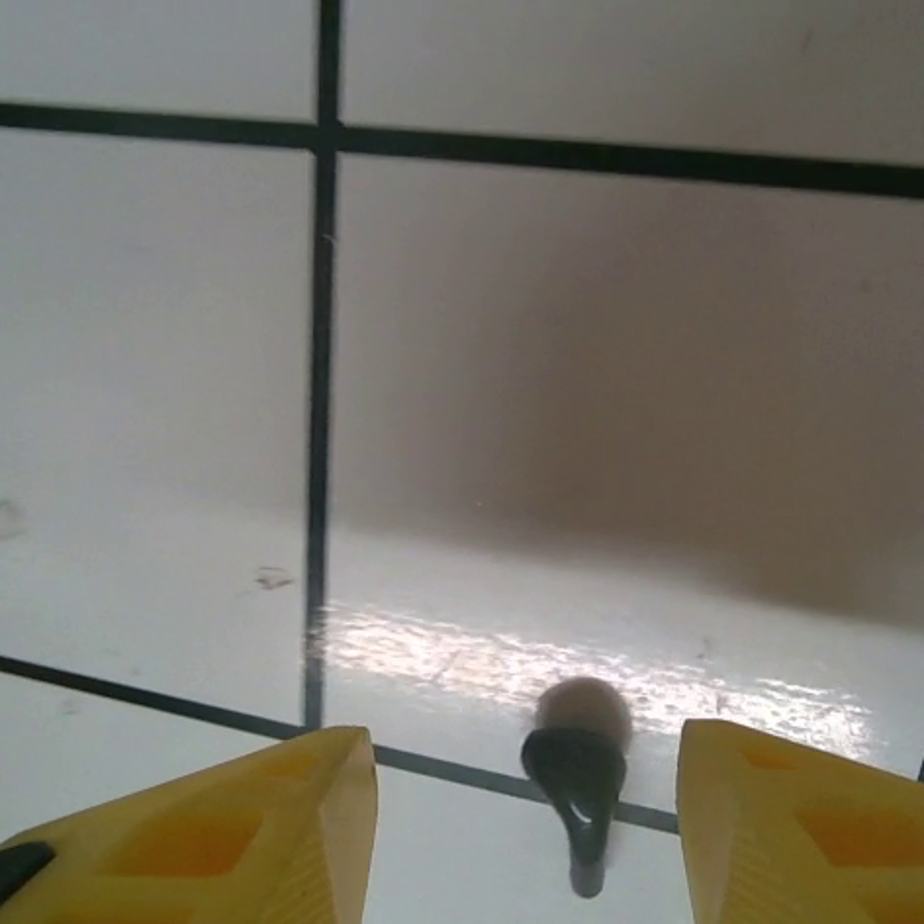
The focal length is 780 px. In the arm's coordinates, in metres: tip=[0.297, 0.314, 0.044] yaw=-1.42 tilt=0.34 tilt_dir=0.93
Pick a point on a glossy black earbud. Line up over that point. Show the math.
Glossy black earbud: at (578, 774)
Spot straight below the gripper: (570, 652)
Gap right in the picture ≈ 0.002 m
Gap up in the picture ≈ -0.018 m
Picture right, in the arm's axes = (cos(yaw), sin(yaw)) = (cos(-1.42), sin(-1.42)) = (0.150, -0.989)
Picture up, in the arm's axes = (-sin(yaw), cos(yaw)) = (0.989, 0.150)
Move = gap right · picture right + gap up · picture up = 0.002 · (0.150, -0.989) + (-0.018) · (0.989, 0.150) = (-0.018, -0.005) m
Goal = tip + move = (0.297, 0.314) + (-0.018, -0.005) = (0.279, 0.309) m
Length of the move = √((-0.018)² + (-0.005)²) = 0.019 m
Lined up to begin with (within 0.02 m)? 0.019 < 0.02, so yes
